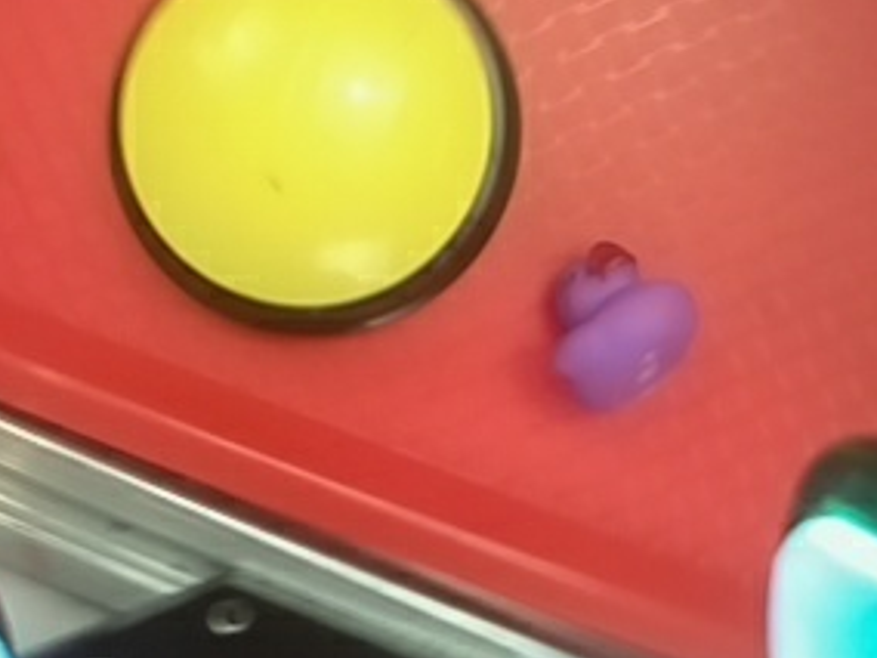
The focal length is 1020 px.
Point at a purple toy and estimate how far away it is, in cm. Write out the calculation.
Position in the image: (631, 325)
Opposite edges: (563, 276), (661, 374)
Span in pixels = sqrt((661 - 563)**2 + (374 - 276)**2) = 139 px
Actual span ~ 2.9 cm
Distance = focal length * actual span / span in pixels = 1020 * 2.9 / 139 = 21.3 cm
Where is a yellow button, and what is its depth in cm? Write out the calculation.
Position in the image: (316, 125)
Opposite edges: (118, 128), (514, 128)
Span in pixels = 514 - 118 = 396 px
Actual span ~ 7.5 cm
Distance = focal length * actual span / span in pixels = 1020 * 7.5 / 396 = 19.3 cm
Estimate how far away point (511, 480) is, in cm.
22.4
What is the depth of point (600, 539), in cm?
22.4
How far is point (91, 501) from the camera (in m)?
0.215
